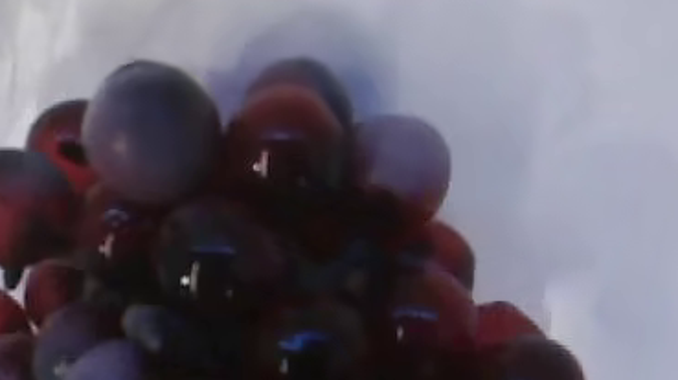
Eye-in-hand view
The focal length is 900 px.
How wide is the grape near (151, 120), so I know how far to open the claw? Give it in centimeters. Roughly is fine. Return JSON.

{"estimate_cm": 2}

How much distance separates the camera from the grape near (151, 120)? Give it in centimeters. Roughly is fine. Return JSON.

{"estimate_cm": 12}

